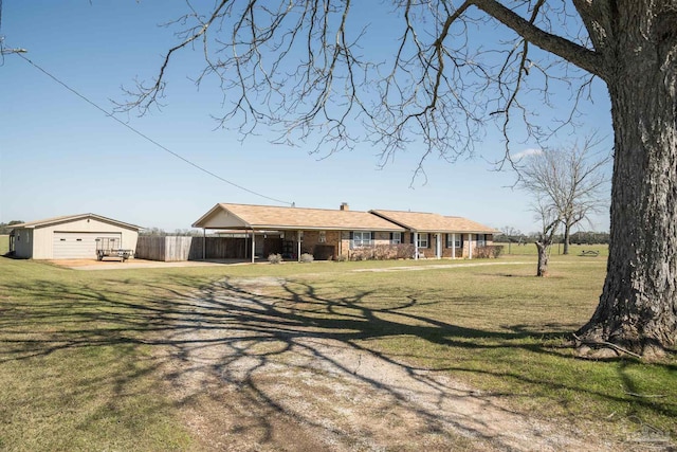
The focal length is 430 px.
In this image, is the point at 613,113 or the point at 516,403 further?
the point at 613,113

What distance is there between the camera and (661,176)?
538 cm

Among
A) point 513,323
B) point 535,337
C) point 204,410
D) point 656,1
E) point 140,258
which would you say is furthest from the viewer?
point 140,258

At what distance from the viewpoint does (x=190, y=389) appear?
475cm

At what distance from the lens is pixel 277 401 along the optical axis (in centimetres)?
440

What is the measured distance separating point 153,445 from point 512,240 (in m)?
80.8

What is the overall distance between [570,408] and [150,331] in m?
6.68

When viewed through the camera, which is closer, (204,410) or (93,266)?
(204,410)

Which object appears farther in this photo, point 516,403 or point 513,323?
point 513,323

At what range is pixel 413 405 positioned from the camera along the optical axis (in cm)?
433

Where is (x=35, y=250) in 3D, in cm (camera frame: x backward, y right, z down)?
(-2917, -2073, 166)

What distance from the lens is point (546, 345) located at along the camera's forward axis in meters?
6.39

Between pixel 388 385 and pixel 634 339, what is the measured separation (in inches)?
129

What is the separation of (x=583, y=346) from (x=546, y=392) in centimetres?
162

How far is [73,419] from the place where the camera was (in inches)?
151

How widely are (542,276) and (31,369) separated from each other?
1967 cm

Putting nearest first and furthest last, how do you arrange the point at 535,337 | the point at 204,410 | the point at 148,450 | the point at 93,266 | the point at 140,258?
the point at 148,450
the point at 204,410
the point at 535,337
the point at 93,266
the point at 140,258

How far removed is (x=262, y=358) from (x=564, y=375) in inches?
153

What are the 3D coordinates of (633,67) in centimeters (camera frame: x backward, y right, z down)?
(-552, 382, -205)

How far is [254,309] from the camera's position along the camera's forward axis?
10.3 meters

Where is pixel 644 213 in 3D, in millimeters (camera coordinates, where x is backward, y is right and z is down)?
(-5453, 3915, -162)

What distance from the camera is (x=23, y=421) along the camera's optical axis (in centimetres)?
379

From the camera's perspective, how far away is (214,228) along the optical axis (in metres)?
33.7
